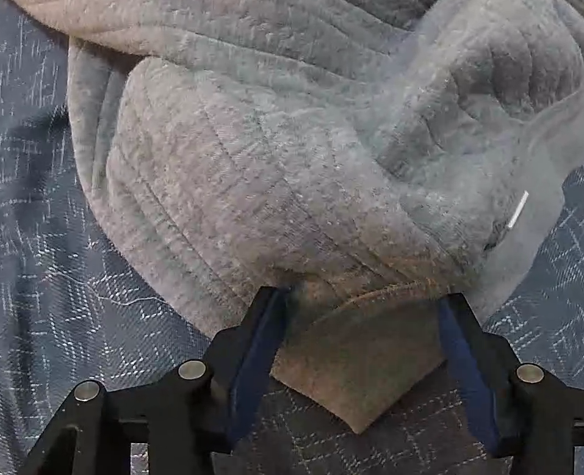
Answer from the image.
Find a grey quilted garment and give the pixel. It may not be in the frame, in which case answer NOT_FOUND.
(299, 76)

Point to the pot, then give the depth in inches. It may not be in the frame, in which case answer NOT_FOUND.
NOT_FOUND

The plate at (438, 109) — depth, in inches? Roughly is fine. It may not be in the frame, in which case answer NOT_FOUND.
NOT_FOUND

